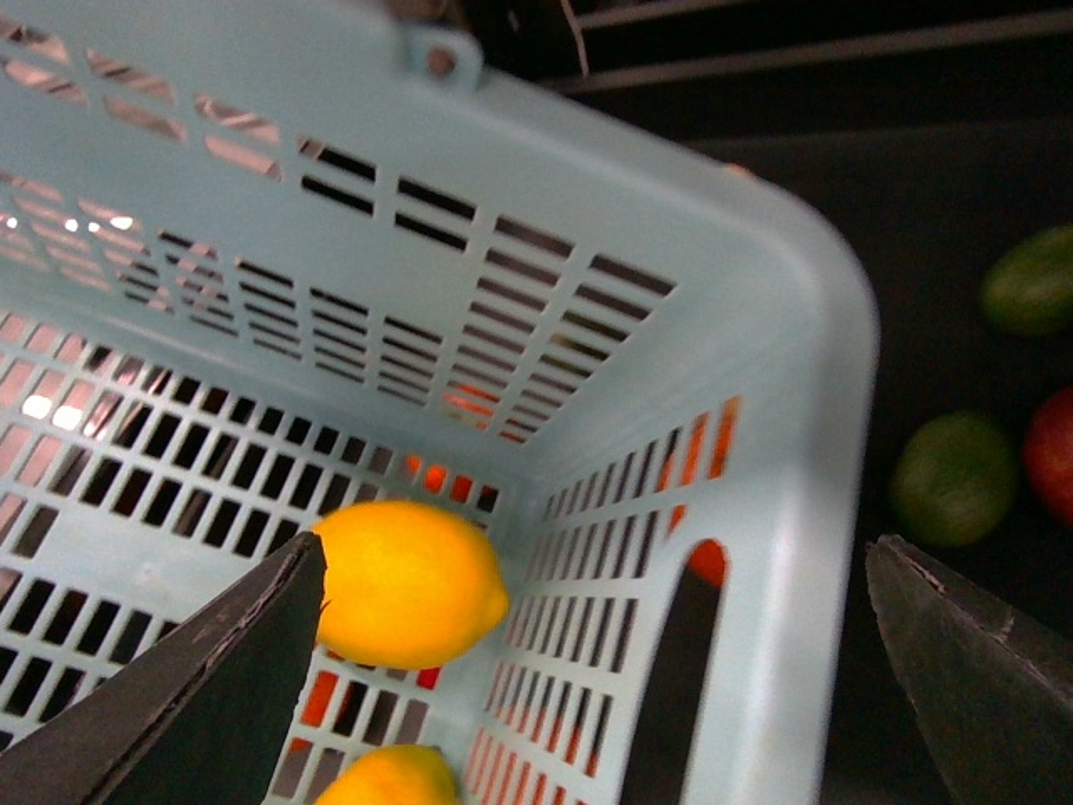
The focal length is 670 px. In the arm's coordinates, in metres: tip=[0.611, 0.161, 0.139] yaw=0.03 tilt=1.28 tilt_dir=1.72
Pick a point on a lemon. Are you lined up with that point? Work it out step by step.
Lemon: pixel (414, 591)
Where the gripper would land if lowered straight down: (687, 711)
Offset right in the picture: about -0.096 m
Offset up in the picture: about 0.062 m
Picture right, in the arm's axes = (cos(yaw), sin(yaw)) = (cos(0.03), sin(0.03)) = (1.000, 0.030)
Picture up, in the arm's axes = (-sin(yaw), cos(yaw)) = (-0.030, 1.000)
Move = offset right * picture right + offset up * picture up = -0.096 * (1.000, 0.030) + 0.062 * (-0.030, 1.000) = (-0.098, 0.059) m
Target = tip + move = (0.611, 0.161) + (-0.098, 0.059) = (0.513, 0.220) m
Distance to move = sqrt((-0.098)^2 + 0.059^2) = 0.114 m
Lined up (within 0.02 m)? 0.114 >= 0.02, so no
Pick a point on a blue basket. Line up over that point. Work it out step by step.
Blue basket: pixel (326, 267)
Where the gripper would land if lowered straight down: (687, 711)
Offset right in the picture: about -0.095 m
Offset up in the picture: about 0.142 m
Picture right, in the arm's axes = (cos(yaw), sin(yaw)) = (cos(0.03), sin(0.03)) = (1.000, 0.030)
Picture up, in the arm's axes = (-sin(yaw), cos(yaw)) = (-0.030, 1.000)
Move = offset right * picture right + offset up * picture up = -0.095 * (1.000, 0.030) + 0.142 * (-0.030, 1.000) = (-0.099, 0.139) m
Target = tip + move = (0.611, 0.161) + (-0.099, 0.139) = (0.512, 0.300) m
Distance to move = sqrt((-0.099)^2 + 0.139^2) = 0.171 m
Lined up before moving (within 0.02 m)? 0.171 >= 0.02, so no
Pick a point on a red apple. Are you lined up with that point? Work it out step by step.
Red apple: pixel (1048, 443)
Where the gripper would land if lowered straight down: (687, 711)
Offset right in the picture: about 0.179 m
Offset up in the picture: about 0.173 m
Picture right, in the arm's axes = (cos(yaw), sin(yaw)) = (cos(0.03), sin(0.03)) = (1.000, 0.030)
Picture up, in the arm's axes = (-sin(yaw), cos(yaw)) = (-0.030, 1.000)
Move = offset right * picture right + offset up * picture up = 0.179 * (1.000, 0.030) + 0.173 * (-0.030, 1.000) = (0.174, 0.178) m
Target = tip + move = (0.611, 0.161) + (0.174, 0.178) = (0.785, 0.339) m
Distance to move = sqrt(0.174^2 + 0.178^2) = 0.249 m
Lined up (within 0.02 m)? 0.249 >= 0.02, so no
